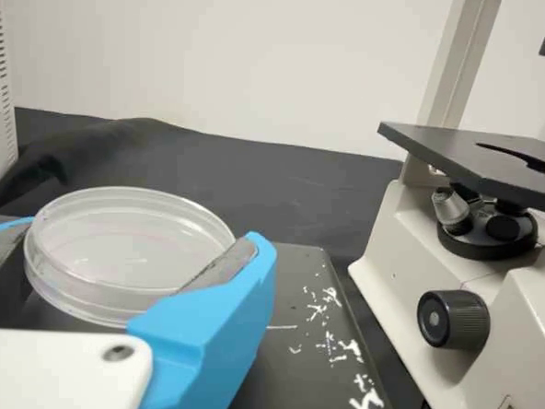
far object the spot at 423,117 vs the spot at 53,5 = spot at 53,5
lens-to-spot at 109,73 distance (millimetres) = 963
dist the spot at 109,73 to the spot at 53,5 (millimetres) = 178
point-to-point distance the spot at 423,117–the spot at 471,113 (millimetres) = 591
